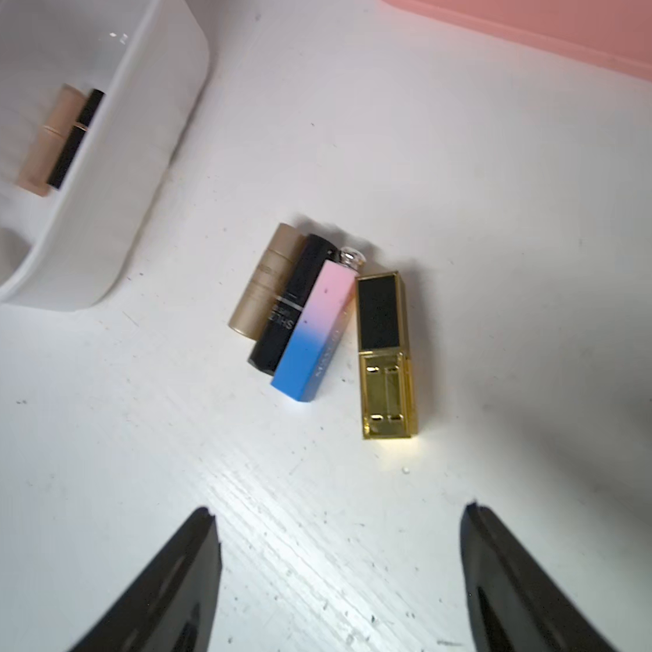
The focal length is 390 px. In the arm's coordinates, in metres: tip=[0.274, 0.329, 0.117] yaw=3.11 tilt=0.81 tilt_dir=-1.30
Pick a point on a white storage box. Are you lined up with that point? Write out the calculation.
White storage box: pixel (93, 24)
Spot straight below the gripper: (403, 479)
Offset right in the picture ≈ -0.242 m
Offset up in the picture ≈ 0.323 m
Picture right, in the arm's axes = (cos(yaw), sin(yaw)) = (cos(3.11), sin(3.11)) = (-1.000, 0.032)
Picture up, in the arm's axes = (-sin(yaw), cos(yaw)) = (-0.032, -1.000)
Move = offset right × picture right + offset up × picture up = -0.242 × (-1.000, 0.032) + 0.323 × (-0.032, -1.000) = (0.232, -0.331) m
Goal = tip + move = (0.274, 0.329) + (0.232, -0.331) = (0.506, -0.002) m
Distance to move = √(0.232² + (-0.331)²) = 0.404 m
Lined up (within 0.02 m)? 0.404 ≥ 0.02, so no
